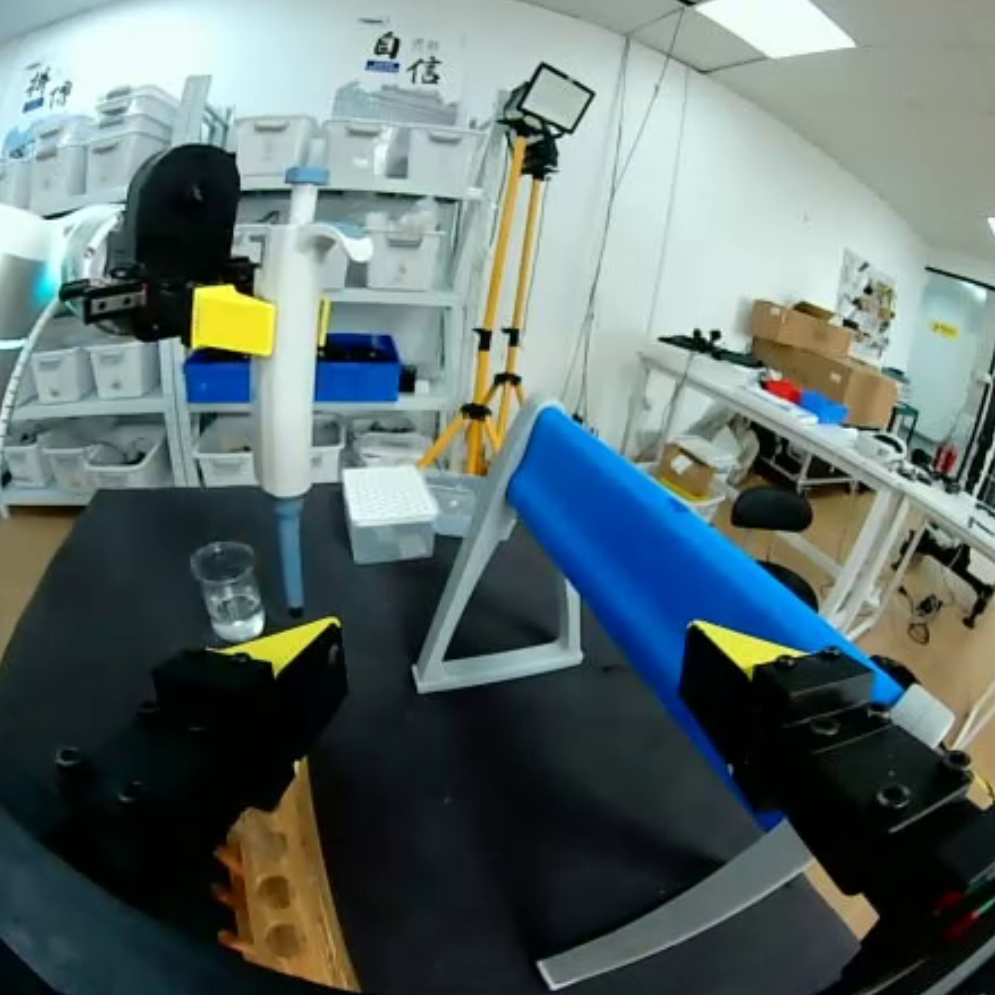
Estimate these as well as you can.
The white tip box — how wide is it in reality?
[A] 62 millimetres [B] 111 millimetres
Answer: B
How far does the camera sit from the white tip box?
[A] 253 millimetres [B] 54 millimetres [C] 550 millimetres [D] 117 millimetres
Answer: C
